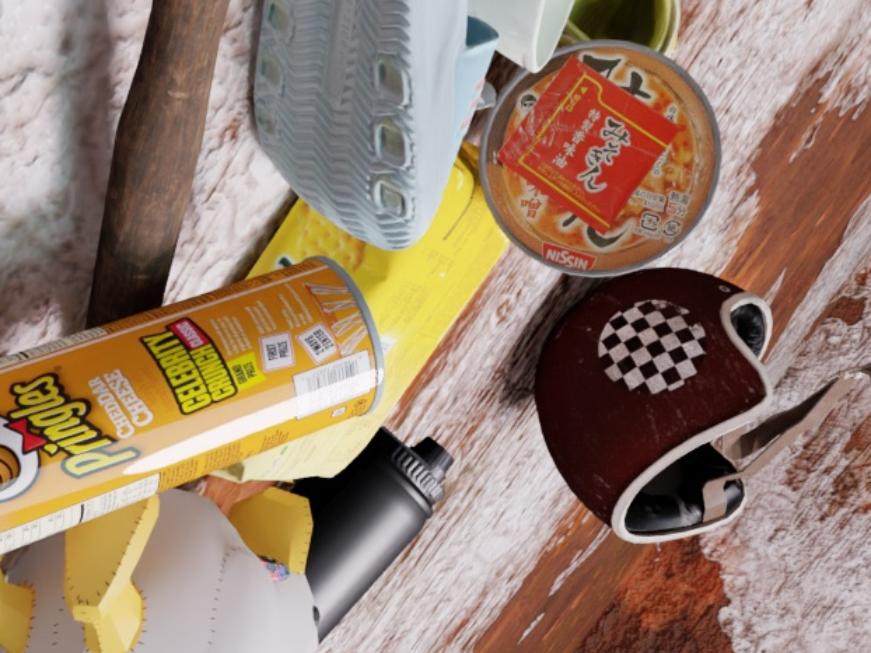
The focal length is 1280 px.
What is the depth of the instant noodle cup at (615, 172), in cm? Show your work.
Edges: (480, 158), (720, 158)
Physical span ~ 13.5 cm
Span in the image = 720 - 480 = 240 px
Depth = focal length * physical span / span in the image = 1280 * 13.5 / 240 = 72.0 cm
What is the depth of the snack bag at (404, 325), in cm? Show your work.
Edges: (465, 146), (230, 480)
Physical span ~ 23.1 cm
Span in the image = sqrt((465 - 230)**2 + (480 - 146)**2) = 408 px
Depth = focal length * physical span / span in the image = 1280 * 23.1 / 408 = 72.5 cm
